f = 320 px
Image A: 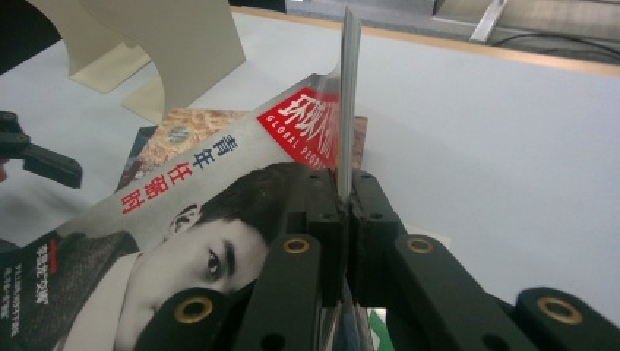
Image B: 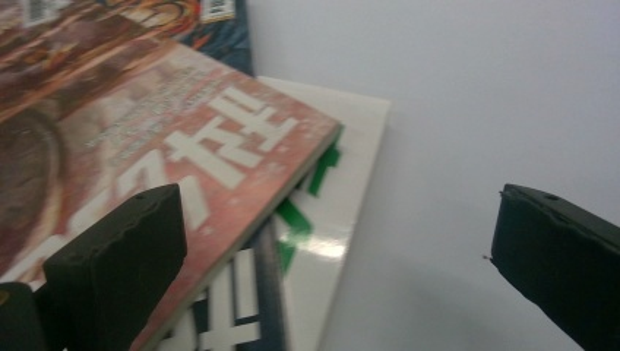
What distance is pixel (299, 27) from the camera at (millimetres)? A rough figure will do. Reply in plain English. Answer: Pixel (299, 27) sits 216 millimeters from the camera.
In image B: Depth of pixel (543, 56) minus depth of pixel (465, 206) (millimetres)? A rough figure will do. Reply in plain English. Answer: The extra depth of pixel (543, 56) over pixel (465, 206) is 42 millimeters.
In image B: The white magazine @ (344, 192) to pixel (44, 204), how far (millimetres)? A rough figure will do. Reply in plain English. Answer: The actual distance between the white magazine @ (344, 192) and pixel (44, 204) is close to 114 millimeters.
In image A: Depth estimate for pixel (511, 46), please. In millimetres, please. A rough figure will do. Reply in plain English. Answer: Pixel (511, 46) is at a depth of 1392 millimeters.
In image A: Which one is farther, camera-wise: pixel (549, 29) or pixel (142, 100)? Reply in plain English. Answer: Seen from the camera, of pixel (549, 29) and pixel (142, 100) the further one is pixel (549, 29).
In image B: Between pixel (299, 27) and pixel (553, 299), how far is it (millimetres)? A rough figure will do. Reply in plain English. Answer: Pixel (299, 27) lies at a distance from pixel (553, 299) of about 204 millimeters.
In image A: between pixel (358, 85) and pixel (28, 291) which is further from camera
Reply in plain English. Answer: Of pixel (358, 85) and pixel (28, 291), the one with the larger depth is pixel (358, 85).
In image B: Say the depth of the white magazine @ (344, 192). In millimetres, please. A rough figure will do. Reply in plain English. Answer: From the look of it, the white magazine @ (344, 192) is 127 millimeters from the camera.
